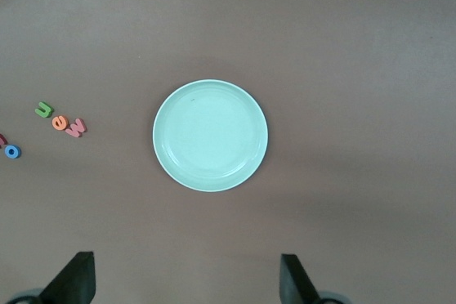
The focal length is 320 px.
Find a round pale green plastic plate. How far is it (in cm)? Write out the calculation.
Pixel: (210, 128)
Opposite edges: (153, 135), (267, 135)
Size in pixels = 267 - 153 = 114 px
Real size ≈ 19.8 cm
Depth = focal length * real size / size in pixels = 320 * 19.8 / 114 = 55.6 cm
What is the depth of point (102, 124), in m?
0.573
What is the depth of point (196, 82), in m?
0.523
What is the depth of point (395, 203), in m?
0.586
